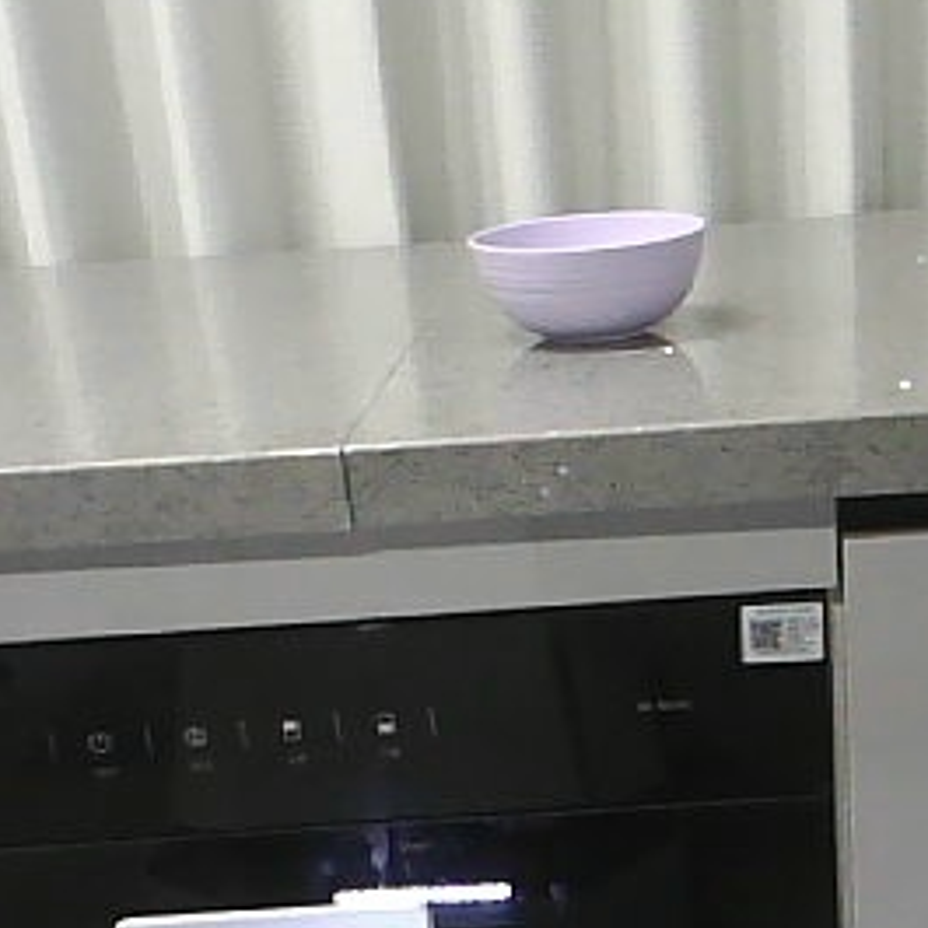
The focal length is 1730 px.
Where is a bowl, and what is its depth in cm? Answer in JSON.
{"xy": [590, 278], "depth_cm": 91.4}
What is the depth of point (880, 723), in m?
0.851
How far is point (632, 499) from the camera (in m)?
0.792
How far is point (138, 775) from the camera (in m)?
0.863
